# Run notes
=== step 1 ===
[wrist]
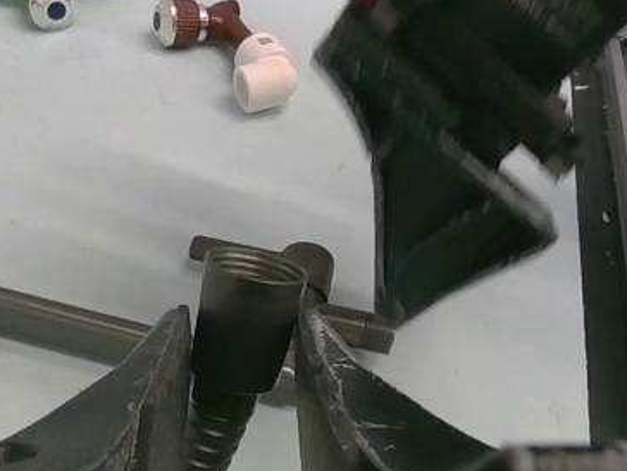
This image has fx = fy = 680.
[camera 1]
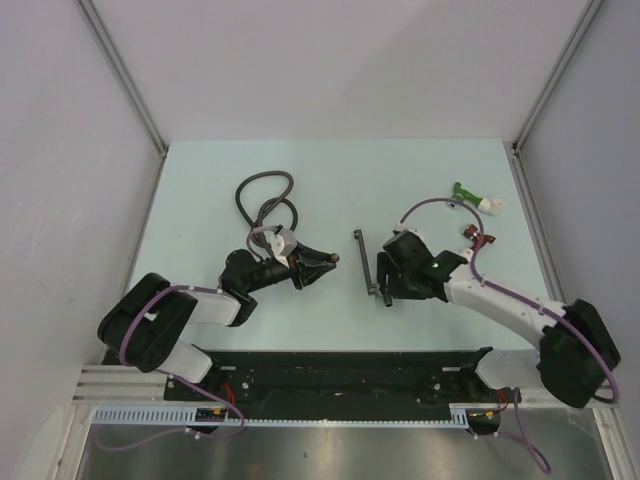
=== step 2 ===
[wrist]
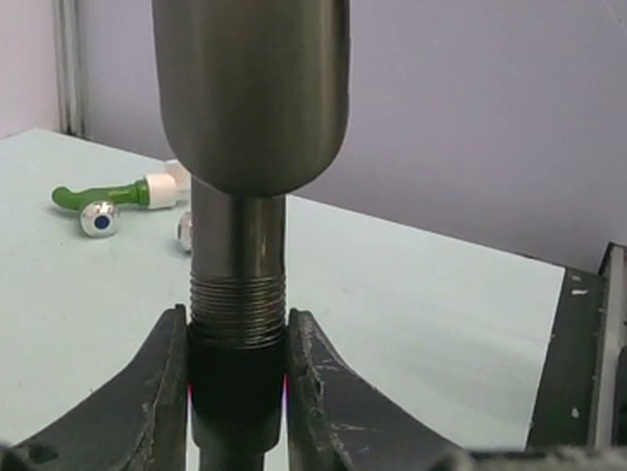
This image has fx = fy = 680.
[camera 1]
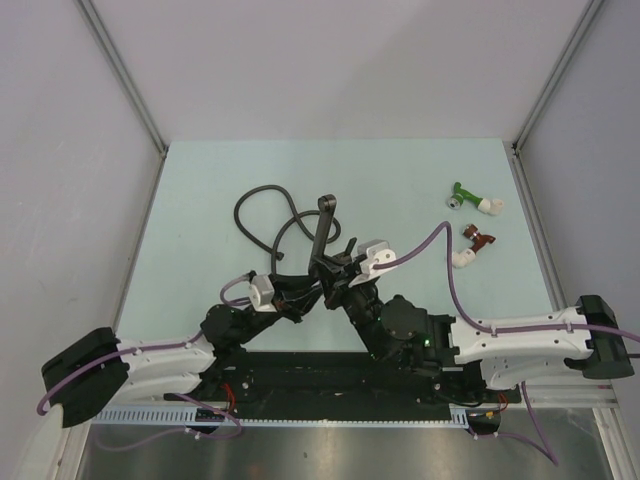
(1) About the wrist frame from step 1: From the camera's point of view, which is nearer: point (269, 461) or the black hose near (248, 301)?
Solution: black hose near (248, 301)
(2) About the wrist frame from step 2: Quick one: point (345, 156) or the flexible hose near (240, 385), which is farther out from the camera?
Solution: point (345, 156)
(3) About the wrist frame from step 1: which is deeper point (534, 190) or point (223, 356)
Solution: point (534, 190)
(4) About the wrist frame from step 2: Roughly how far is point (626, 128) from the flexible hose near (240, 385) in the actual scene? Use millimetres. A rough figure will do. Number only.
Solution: 676
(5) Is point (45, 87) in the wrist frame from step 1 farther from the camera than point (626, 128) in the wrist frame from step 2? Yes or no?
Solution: No
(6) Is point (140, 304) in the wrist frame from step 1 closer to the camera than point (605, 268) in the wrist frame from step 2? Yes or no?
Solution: Yes
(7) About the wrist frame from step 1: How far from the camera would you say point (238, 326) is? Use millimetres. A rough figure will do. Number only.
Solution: 132
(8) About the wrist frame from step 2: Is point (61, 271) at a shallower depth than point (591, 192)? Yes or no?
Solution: Yes
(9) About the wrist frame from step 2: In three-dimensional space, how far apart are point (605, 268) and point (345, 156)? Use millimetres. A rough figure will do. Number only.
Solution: 313
